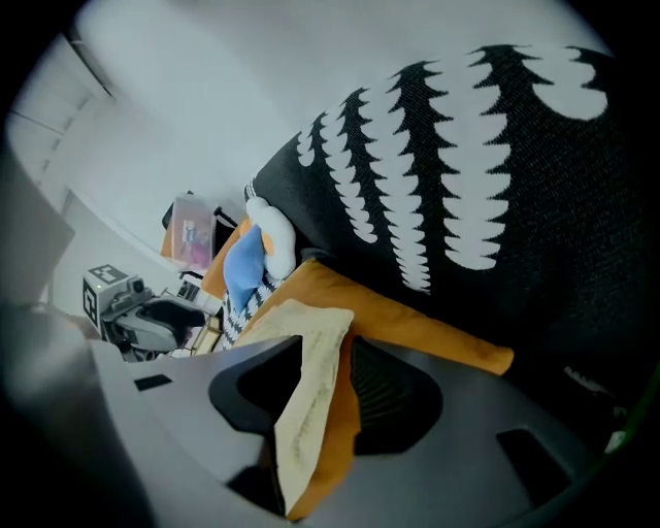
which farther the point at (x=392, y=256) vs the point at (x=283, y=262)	the point at (x=283, y=262)
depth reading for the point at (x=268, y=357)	6.4 cm
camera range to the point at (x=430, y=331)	12.4 cm
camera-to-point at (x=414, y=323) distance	13.9 cm
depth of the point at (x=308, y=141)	18.3 cm
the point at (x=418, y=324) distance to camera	13.6 cm
